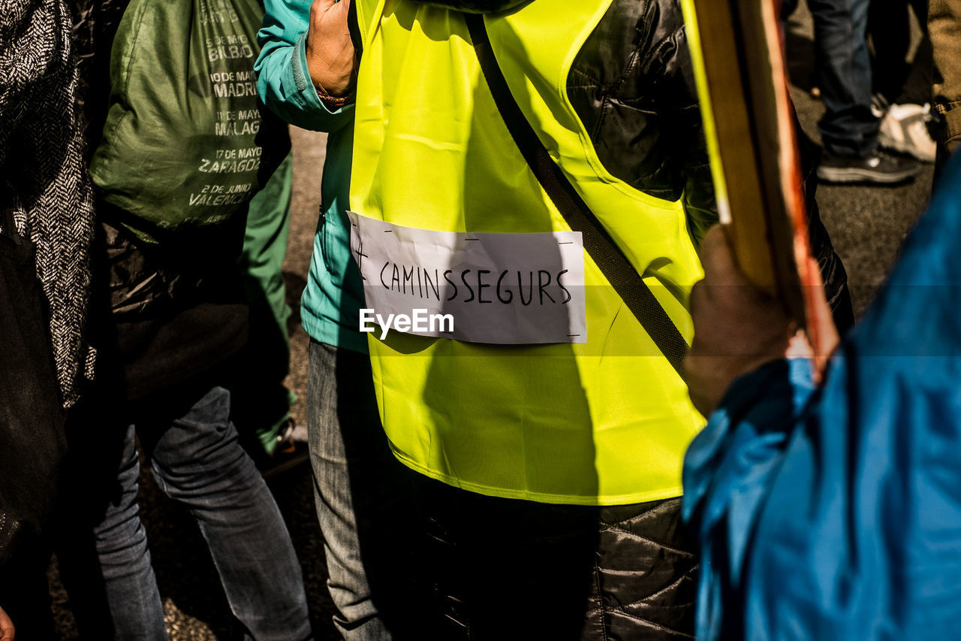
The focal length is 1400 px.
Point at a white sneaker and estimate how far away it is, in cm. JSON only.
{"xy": [908, 131], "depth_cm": 356.6}
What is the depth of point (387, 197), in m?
1.496
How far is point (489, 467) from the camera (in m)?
1.531
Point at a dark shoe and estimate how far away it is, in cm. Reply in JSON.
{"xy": [867, 168], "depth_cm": 350.2}
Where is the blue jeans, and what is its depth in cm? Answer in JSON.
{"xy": [364, 504], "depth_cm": 192.3}
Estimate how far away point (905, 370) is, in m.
0.962
